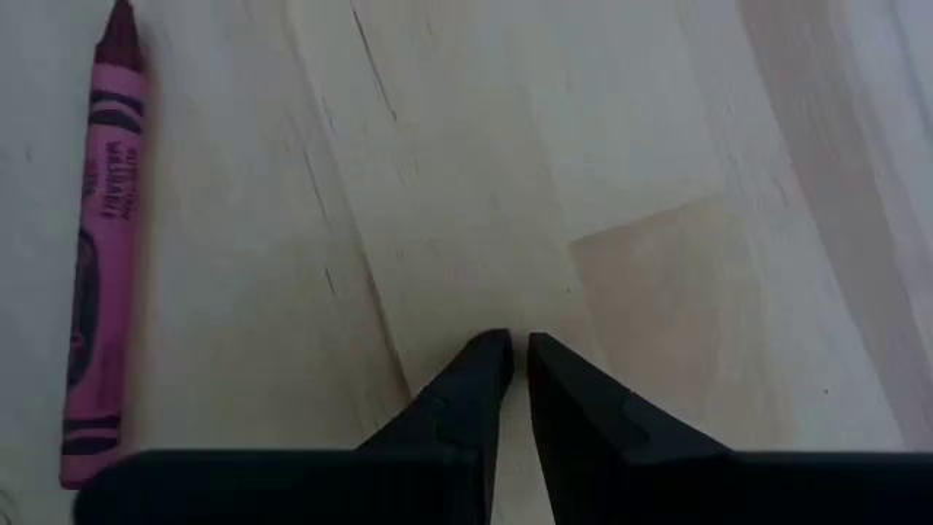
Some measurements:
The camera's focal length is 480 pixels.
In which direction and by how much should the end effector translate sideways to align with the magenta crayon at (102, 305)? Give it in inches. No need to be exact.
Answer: 3 in to the left to line up with the magenta crayon at (102, 305).
